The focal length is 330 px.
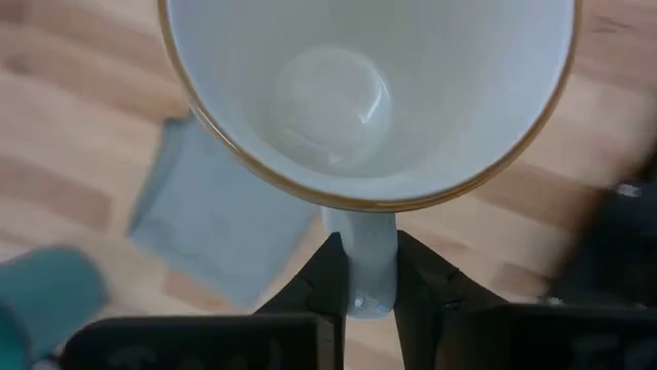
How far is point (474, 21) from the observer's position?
10.0cm

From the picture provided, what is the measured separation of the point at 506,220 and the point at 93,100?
403 millimetres

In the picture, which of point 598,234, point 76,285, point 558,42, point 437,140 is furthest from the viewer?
point 76,285

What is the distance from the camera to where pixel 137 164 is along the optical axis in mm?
331

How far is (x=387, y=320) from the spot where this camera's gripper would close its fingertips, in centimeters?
24.8

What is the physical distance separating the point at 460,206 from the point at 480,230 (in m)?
0.030

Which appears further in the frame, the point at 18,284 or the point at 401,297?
the point at 18,284

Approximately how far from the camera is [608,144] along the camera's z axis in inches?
10.54

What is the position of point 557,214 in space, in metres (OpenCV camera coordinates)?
(0.197, 0.024, 0.285)

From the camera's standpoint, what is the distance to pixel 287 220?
12.03 inches

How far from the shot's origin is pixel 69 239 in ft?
1.199

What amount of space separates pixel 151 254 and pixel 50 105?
17.8 cm

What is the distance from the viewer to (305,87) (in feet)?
0.398

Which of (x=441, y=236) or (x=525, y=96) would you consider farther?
(x=441, y=236)

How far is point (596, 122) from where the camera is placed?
0.869ft

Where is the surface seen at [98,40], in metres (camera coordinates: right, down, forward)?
(-0.214, -0.135, 0.306)

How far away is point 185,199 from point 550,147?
32.6cm

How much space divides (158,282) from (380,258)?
1.140 feet

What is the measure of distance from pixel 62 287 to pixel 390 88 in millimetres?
376

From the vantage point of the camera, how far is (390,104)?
124mm

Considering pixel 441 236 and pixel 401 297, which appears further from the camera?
pixel 441 236

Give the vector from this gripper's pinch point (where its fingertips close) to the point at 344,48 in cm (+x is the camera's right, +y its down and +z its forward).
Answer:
(-0.5, -6.9, 1.3)

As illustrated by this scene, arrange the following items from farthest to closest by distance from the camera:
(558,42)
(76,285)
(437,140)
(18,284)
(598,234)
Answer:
1. (76,285)
2. (18,284)
3. (598,234)
4. (437,140)
5. (558,42)

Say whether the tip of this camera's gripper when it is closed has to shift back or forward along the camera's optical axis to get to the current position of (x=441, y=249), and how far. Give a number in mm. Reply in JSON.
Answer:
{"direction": "forward", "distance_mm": 197}

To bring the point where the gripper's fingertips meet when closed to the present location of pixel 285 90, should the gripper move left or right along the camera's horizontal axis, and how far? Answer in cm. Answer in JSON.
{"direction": "left", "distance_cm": 2.6}

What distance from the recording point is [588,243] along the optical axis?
272 mm

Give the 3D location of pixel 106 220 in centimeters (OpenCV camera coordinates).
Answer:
(-23.7, 3.6, 35.2)
